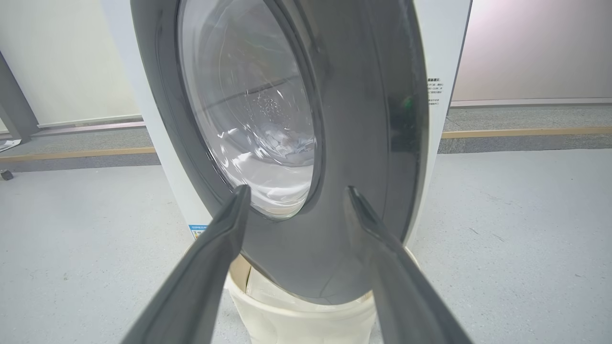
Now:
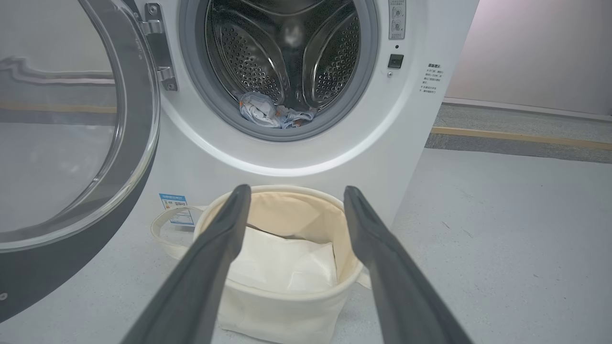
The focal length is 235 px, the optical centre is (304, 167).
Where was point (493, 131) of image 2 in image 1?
[511, 129]
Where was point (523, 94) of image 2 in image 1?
[537, 87]
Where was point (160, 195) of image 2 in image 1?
[190, 226]
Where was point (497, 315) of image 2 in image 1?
[539, 321]
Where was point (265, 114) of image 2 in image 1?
[279, 142]
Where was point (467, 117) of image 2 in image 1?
[482, 118]
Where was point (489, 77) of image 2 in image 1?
[498, 76]
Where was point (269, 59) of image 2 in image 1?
[278, 91]
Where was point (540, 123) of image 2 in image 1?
[561, 115]
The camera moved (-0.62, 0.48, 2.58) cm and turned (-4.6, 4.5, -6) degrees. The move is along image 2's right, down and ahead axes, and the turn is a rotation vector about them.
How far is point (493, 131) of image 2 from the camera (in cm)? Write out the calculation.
Same point in image 1: (511, 129)
Lens distortion: too large to triangulate
Depth ≈ 119.0 cm
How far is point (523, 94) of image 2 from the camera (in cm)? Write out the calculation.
Same point in image 1: (537, 87)
Lens distortion: too large to triangulate
Depth ≈ 135.9 cm
